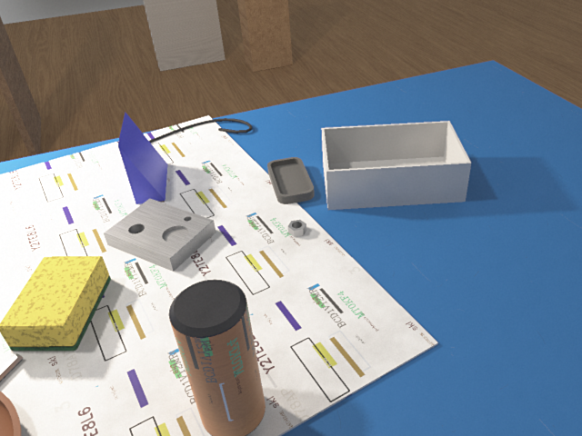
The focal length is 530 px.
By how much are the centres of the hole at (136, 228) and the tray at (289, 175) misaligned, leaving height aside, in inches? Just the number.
8.1
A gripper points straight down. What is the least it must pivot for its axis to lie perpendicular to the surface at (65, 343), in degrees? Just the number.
89
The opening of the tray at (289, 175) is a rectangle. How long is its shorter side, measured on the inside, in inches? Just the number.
1.6
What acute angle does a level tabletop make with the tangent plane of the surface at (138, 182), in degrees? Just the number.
90
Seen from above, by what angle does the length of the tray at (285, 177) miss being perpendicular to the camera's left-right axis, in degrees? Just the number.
9
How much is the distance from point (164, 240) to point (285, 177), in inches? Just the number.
7.6
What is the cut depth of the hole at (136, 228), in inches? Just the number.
0.4
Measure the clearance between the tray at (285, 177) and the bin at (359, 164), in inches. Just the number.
0.6
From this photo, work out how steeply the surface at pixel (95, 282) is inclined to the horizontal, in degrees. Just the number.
89
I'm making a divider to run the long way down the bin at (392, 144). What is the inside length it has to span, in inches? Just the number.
6.7
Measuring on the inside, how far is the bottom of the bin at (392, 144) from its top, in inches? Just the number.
2.2
